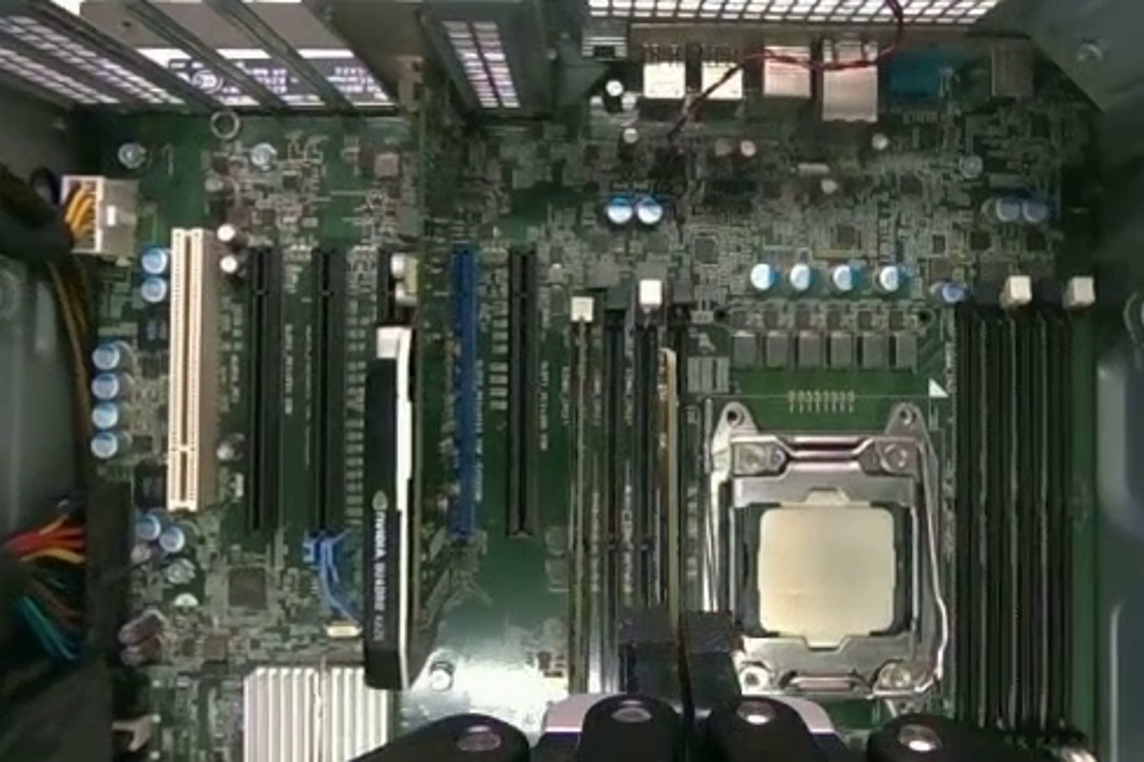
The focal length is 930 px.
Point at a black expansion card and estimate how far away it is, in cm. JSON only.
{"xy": [391, 503], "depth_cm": 22.5}
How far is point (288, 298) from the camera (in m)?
0.295
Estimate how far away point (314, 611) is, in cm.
29.2
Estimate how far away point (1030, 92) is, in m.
0.280
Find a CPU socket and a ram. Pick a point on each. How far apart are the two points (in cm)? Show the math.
CPU socket: at (829, 557), depth ≈ 29.1 cm
Ram: at (665, 468), depth ≈ 29.6 cm
Difference across the image ≈ 5.8 cm
Depth difference = 29.6 − 29.1 = 0.5 cm
Total distance = √(difference across the image² + depth difference²) = √(5.8² + 0.5²) = 5.8 cm
